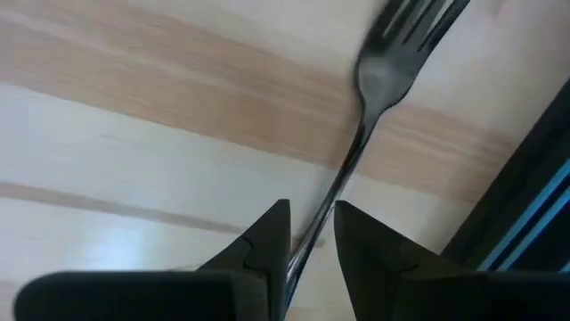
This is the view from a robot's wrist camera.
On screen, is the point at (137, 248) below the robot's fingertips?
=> Yes.
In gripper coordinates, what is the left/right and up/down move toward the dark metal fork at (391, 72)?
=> Right by 2.7cm, up by 4.9cm.
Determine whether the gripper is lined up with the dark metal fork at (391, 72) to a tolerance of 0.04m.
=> No.
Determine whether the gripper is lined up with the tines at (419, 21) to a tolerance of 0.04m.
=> No.
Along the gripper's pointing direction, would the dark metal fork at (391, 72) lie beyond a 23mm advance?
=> No.
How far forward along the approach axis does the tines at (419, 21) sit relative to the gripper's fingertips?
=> About 1.1cm.
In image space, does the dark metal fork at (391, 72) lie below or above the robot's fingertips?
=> Above.
